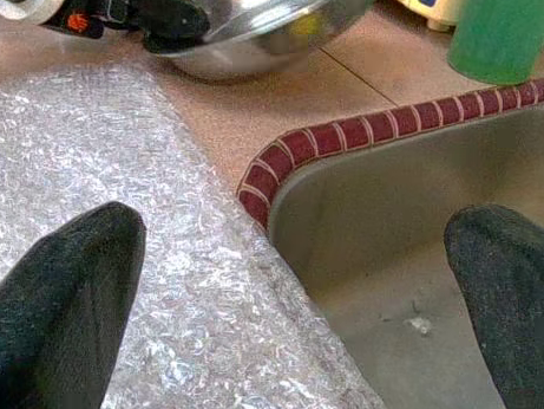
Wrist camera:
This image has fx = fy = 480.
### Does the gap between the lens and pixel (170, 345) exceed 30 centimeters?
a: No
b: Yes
a

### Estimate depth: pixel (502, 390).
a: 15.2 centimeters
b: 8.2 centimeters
b

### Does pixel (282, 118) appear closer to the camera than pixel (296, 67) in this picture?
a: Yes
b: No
a

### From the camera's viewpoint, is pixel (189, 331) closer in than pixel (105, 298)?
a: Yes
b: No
b

